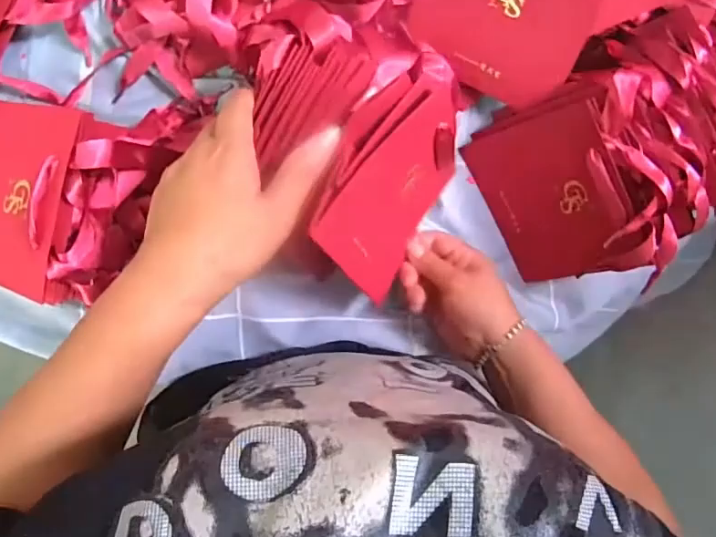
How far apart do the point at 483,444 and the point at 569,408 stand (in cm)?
24.1

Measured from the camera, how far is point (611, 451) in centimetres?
38.0

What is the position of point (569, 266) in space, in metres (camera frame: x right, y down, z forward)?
(0.186, -0.006, 0.470)

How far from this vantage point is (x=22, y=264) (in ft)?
1.161

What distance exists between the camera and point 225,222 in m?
0.299

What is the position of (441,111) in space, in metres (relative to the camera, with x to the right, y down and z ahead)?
(0.061, -0.114, 0.392)

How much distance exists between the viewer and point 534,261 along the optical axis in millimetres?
499

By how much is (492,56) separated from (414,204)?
0.484 ft

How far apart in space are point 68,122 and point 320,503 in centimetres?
30.7

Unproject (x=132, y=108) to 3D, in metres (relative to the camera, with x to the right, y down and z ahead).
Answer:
(-0.197, -0.149, 0.461)

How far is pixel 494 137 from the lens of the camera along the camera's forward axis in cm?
48.9

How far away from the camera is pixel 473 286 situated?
445 mm

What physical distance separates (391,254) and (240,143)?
0.178 m

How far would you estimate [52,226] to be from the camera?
342mm

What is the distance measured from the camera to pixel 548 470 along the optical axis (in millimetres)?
188

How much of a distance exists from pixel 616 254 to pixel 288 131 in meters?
0.271

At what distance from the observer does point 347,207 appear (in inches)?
14.42
